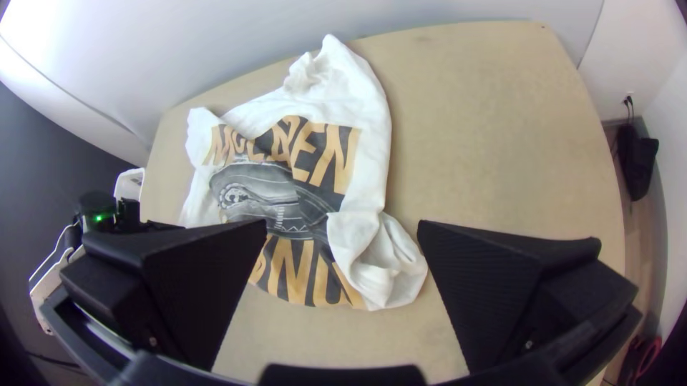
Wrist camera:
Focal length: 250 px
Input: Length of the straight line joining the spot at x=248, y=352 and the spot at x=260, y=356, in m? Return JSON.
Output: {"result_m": 0.027}
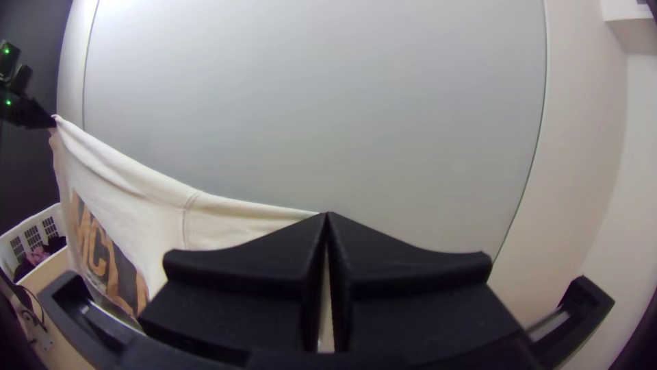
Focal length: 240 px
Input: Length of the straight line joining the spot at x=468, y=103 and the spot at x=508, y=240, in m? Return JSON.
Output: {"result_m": 0.533}
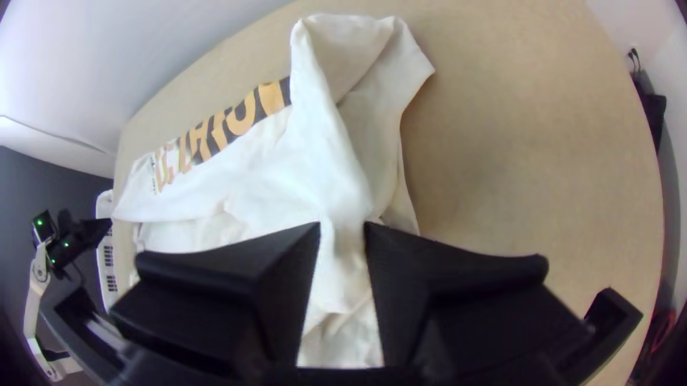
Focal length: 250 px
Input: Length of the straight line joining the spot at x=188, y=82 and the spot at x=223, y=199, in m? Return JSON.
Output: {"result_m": 0.319}
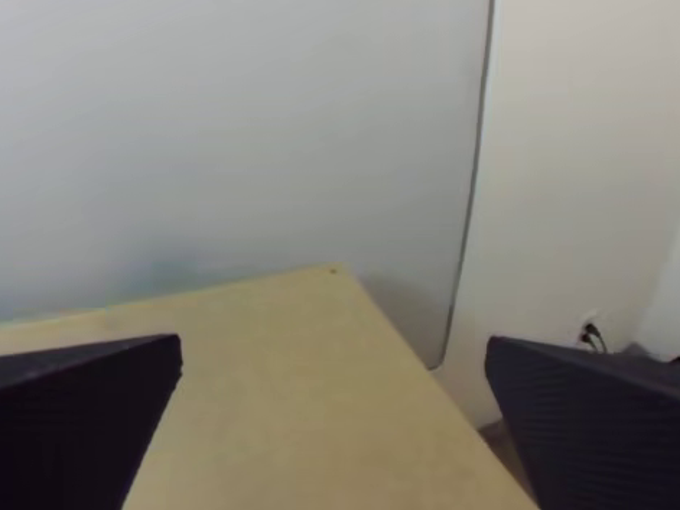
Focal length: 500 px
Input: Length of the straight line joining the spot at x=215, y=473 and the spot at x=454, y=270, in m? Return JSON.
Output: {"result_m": 0.631}
